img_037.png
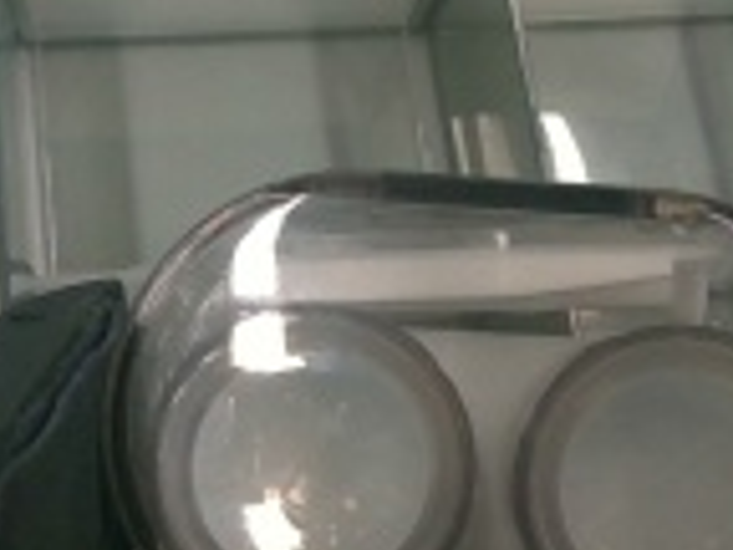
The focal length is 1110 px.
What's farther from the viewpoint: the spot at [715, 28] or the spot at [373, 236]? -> The spot at [715, 28] is more distant.
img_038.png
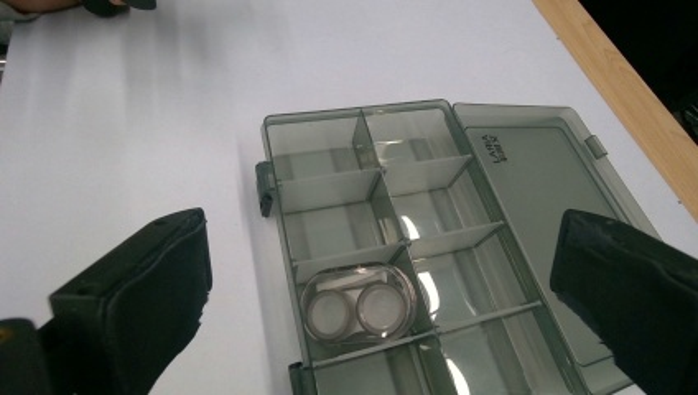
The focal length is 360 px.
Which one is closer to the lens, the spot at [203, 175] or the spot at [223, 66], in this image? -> the spot at [203, 175]
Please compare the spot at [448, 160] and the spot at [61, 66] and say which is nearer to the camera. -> The spot at [448, 160] is the nearer one.
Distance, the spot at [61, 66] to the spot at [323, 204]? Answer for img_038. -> My estimate is 8.9 in.
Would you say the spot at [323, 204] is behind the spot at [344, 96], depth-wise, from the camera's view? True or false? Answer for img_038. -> False.
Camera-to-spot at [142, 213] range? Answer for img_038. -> Its depth is about 8.9 in.
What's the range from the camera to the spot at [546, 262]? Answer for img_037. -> Depth: 3.4 in.
